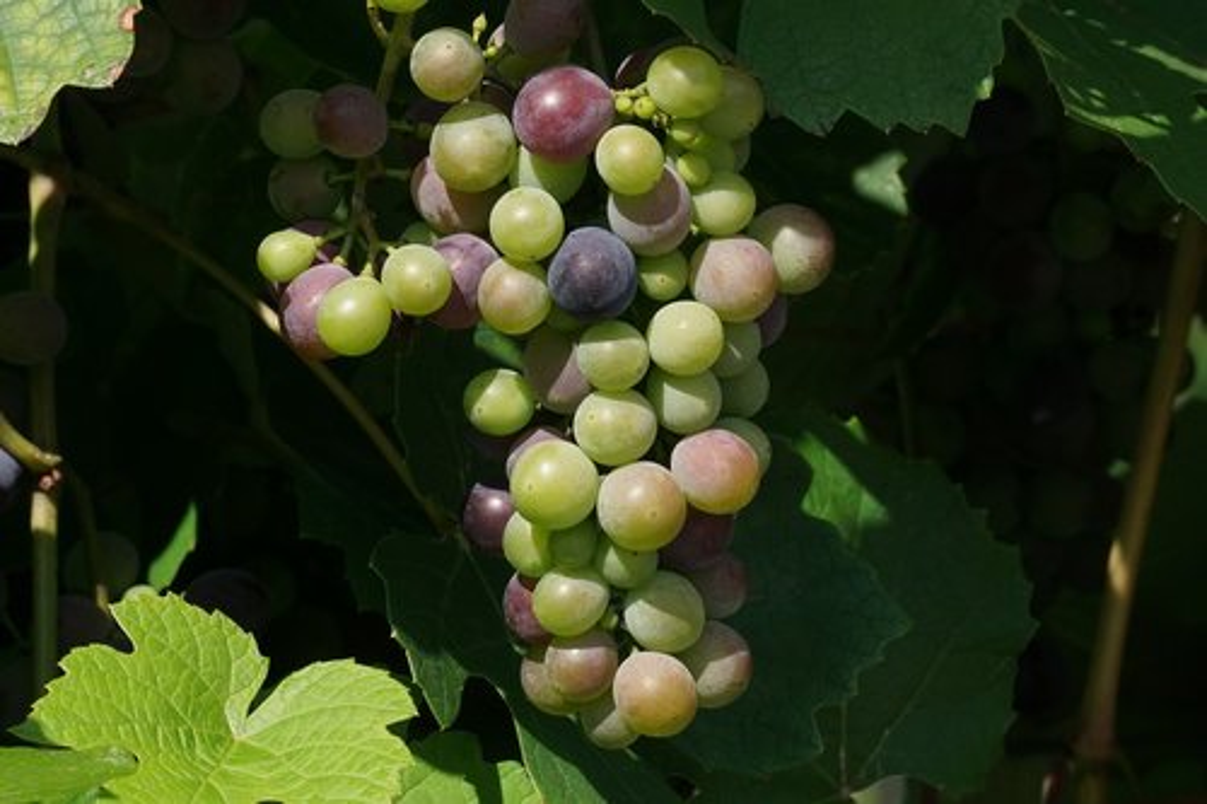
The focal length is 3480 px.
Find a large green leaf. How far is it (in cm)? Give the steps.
Position in the image: (218, 723)
Edge pixels: (54, 684), (406, 752)
Size in the image = √((406 − 54)² + (752 − 684)²) = 359 px
Actual size ≈ 5.9 cm
Depth = focal length × actual size / size in the image = 3480 × 5.9 / 359 = 57.2 cm
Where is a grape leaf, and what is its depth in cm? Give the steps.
Position in the image: (945, 609)
Edge pixels: (882, 450), (954, 788)
Size in the image = √((954 − 882)² + (788 − 450)²) = 346 px
Actual size ≈ 6.9 cm
Depth = focal length × actual size / size in the image = 3480 × 6.9 / 346 = 69.4 cm
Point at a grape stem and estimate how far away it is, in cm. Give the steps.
Position in the image: (47, 430)
Edge pixels: (37, 691), (51, 126)
Size in the image = √((51 − 37)² + (691 − 126)²) = 565 px
Actual size ≈ 10.1 cm
Depth = focal length × actual size / size in the image = 3480 × 10.1 / 565 = 62.2 cm
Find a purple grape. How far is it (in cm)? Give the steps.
Position in the image: (563, 112)
Edge pixels: (517, 136), (609, 90)
Size in the image = √((609 − 517)² + (136 − 90)²) = 103 px
Actual size ≈ 1.6 cm
Depth = focal length × actual size / size in the image = 3480 × 1.6 / 103 = 54.1 cm
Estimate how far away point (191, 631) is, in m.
0.584
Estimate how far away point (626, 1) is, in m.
0.629
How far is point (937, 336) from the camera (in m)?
0.782
